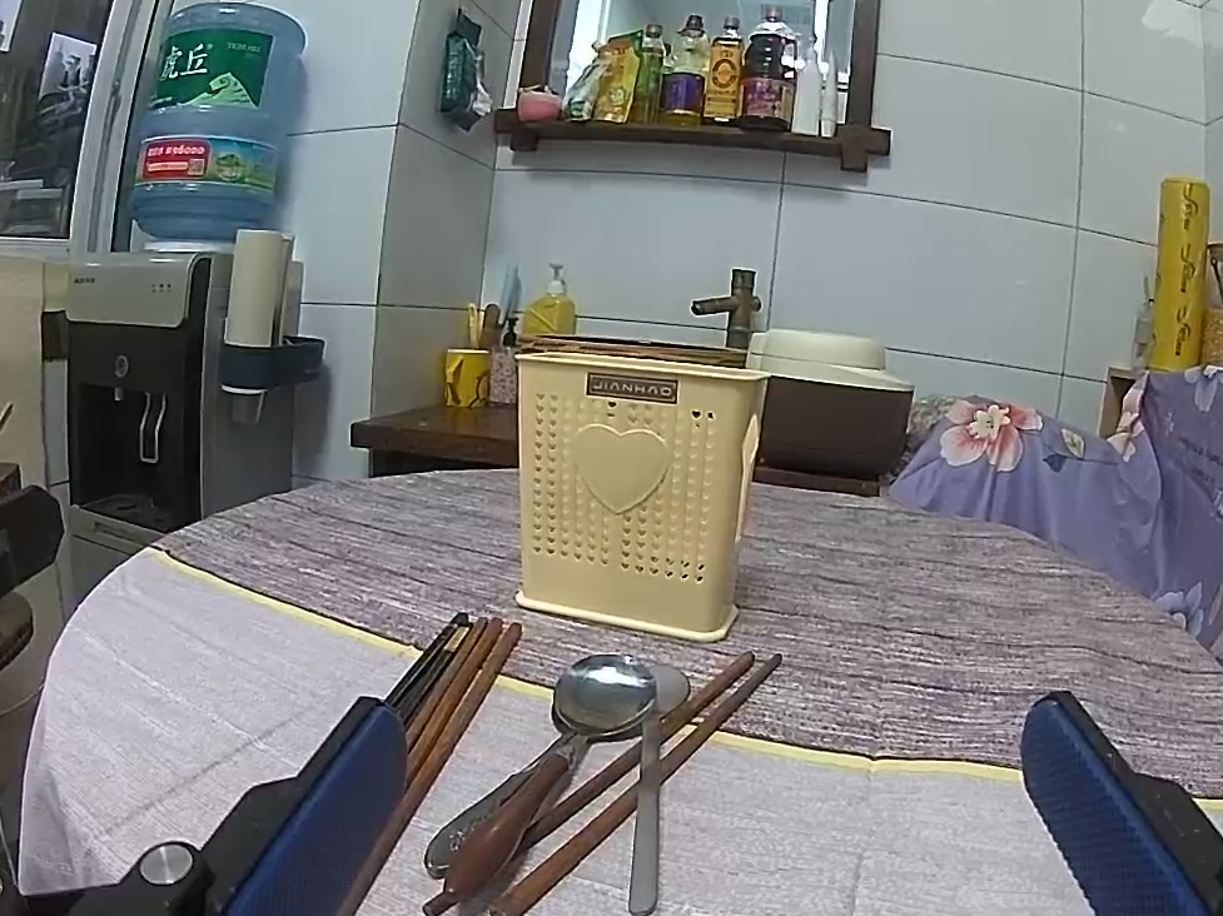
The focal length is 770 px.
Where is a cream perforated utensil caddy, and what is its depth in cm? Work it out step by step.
Position in the image: (631, 456)
Edges: (521, 485), (746, 507)
Span in the image = √((746 − 521)² + (507 − 485)²) = 226 px
Actual span ≈ 13.4 cm
Depth = focal length × actual span ÷ span in the image = 770 × 13.4 ÷ 226 = 45.7 cm
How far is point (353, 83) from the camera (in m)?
1.061
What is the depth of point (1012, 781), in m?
0.300
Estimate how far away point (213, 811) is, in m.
0.221
